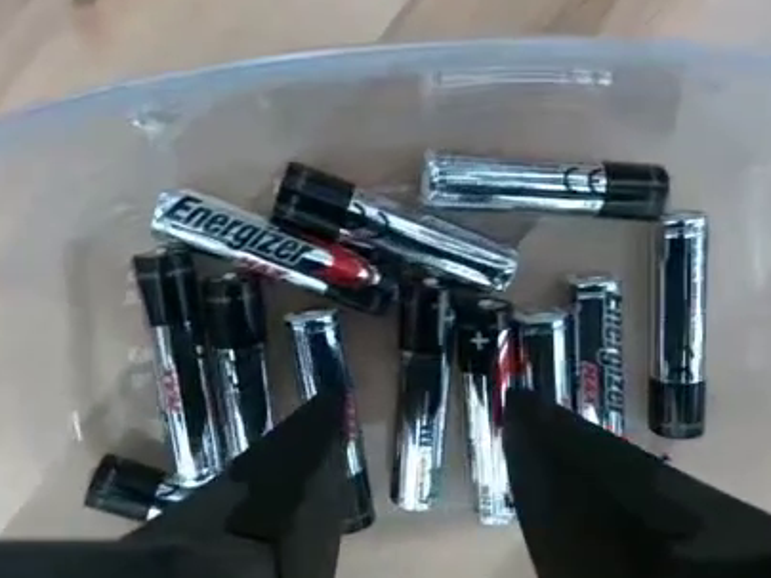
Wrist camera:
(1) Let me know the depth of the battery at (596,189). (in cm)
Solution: 11.7 cm
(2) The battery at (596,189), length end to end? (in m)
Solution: 0.047 m
